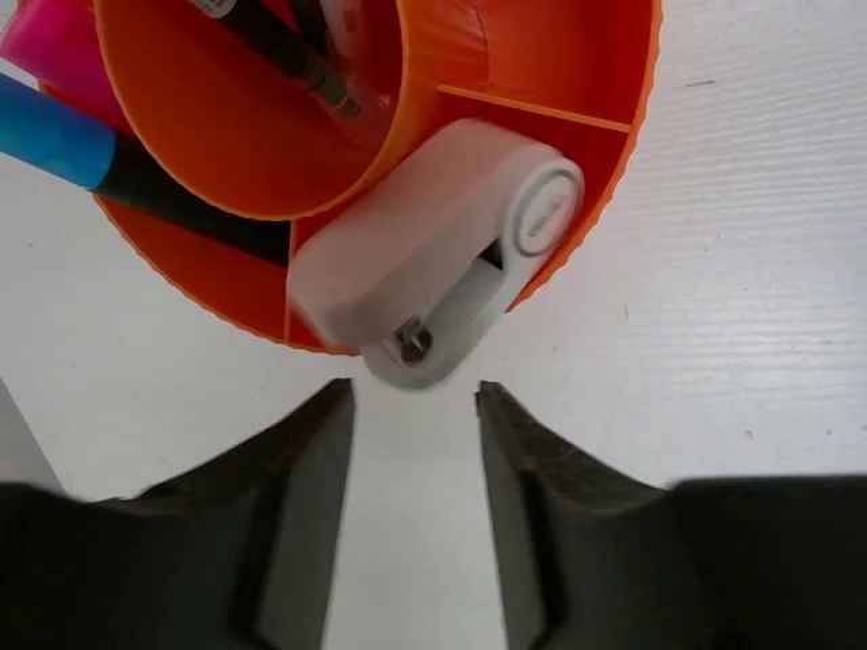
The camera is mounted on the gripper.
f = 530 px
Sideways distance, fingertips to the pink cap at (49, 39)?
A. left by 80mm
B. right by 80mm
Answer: A. left by 80mm
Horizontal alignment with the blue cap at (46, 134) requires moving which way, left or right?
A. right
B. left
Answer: B. left
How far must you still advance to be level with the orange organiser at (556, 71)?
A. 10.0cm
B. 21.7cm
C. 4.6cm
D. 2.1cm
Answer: A. 10.0cm
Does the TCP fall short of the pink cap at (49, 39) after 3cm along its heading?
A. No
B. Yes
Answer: B. Yes
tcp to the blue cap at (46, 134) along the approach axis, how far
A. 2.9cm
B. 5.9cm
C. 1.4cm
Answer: A. 2.9cm
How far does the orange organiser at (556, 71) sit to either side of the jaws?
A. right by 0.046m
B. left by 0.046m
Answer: A. right by 0.046m
